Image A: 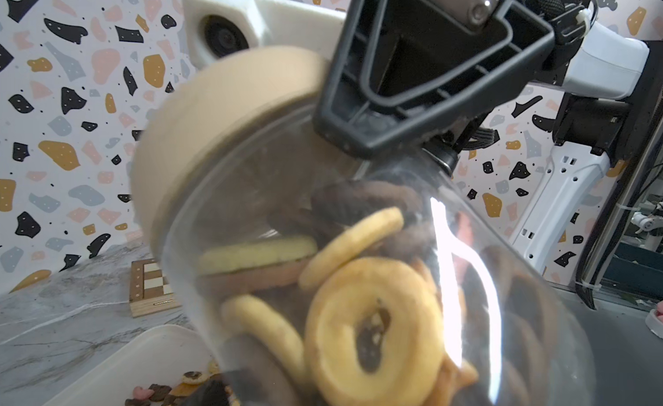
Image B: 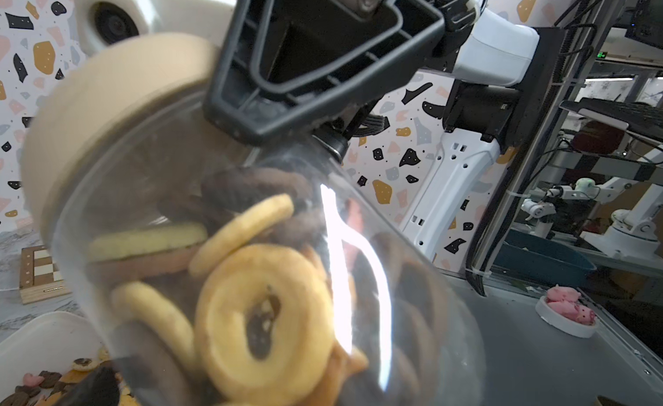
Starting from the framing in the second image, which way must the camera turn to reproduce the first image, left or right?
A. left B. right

A.

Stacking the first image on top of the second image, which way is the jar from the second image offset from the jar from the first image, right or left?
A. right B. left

B.

